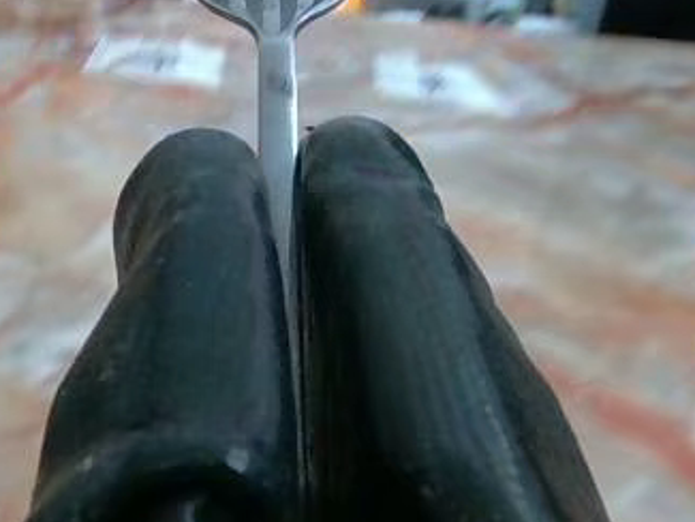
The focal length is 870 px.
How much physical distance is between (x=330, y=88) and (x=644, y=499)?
0.42m

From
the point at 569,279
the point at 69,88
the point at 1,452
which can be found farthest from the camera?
the point at 69,88

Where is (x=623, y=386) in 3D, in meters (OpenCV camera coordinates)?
(0.108, 0.050, 0.361)

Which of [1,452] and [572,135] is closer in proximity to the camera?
[1,452]

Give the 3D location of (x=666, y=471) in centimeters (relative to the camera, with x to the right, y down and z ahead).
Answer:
(11.0, 7.4, 31.8)

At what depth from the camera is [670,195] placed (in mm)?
550

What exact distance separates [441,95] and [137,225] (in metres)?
0.61

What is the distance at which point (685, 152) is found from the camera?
623mm

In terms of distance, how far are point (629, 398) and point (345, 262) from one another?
1.003 ft

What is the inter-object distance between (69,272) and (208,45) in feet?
1.27

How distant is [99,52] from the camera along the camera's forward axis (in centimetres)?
66.2

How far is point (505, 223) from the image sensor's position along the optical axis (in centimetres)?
48.2

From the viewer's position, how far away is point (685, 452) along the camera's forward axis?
330 mm

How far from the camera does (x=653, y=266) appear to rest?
0.46m

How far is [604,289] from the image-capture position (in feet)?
1.41

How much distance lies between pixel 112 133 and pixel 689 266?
333 mm

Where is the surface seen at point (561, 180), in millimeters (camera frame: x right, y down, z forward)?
(128, -48, 549)

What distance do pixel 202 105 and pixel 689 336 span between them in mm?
339

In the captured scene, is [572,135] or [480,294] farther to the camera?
[572,135]

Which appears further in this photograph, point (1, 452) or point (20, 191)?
point (20, 191)

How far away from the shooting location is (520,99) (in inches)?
27.15

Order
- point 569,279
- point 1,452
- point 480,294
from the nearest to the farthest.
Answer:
point 480,294 → point 1,452 → point 569,279

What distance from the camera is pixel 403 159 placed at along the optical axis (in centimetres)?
9.8
